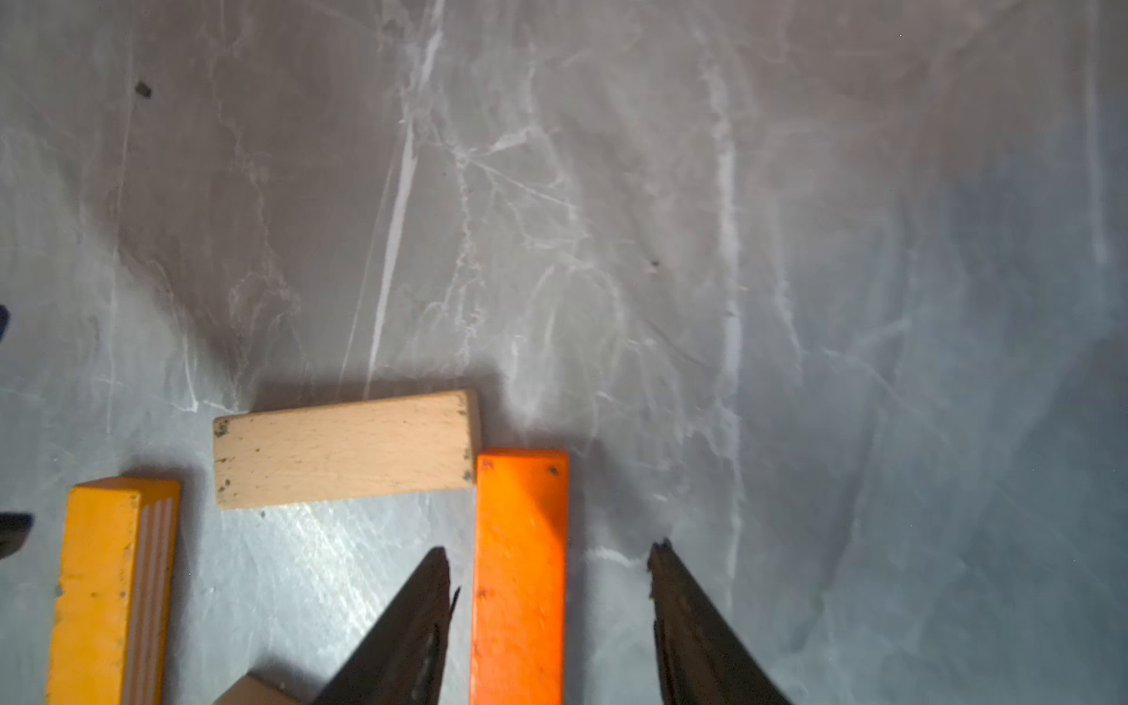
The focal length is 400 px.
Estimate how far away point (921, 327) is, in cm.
13.6
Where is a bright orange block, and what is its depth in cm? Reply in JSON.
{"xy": [119, 532], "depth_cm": 13.6}
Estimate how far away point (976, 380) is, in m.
0.133
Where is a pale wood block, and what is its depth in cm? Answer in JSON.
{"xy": [389, 446], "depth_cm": 13.3}
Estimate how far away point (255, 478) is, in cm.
13.4
